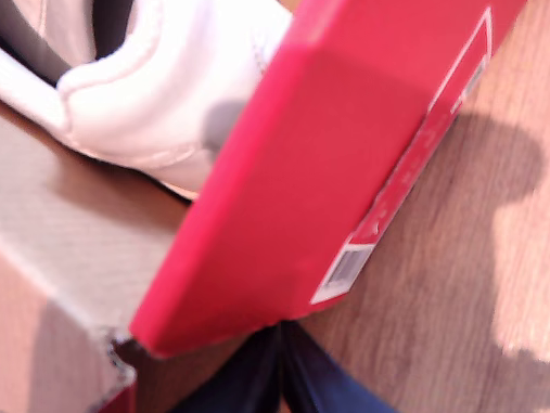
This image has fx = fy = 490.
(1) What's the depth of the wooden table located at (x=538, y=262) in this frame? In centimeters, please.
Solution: 15 centimeters
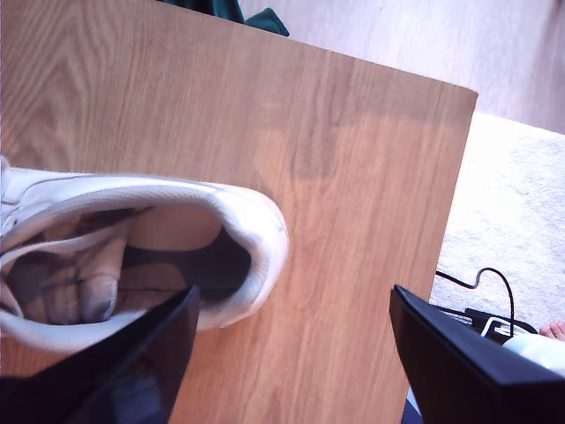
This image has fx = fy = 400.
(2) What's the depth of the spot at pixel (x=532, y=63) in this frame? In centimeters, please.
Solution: 122 centimeters
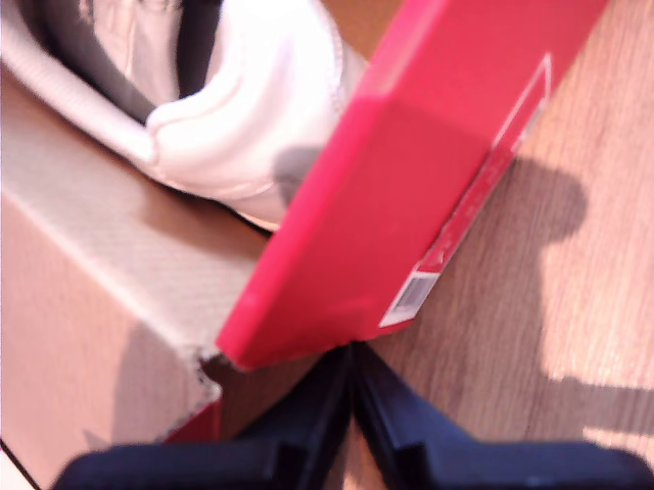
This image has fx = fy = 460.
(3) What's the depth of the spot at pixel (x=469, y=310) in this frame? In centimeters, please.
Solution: 17 centimeters
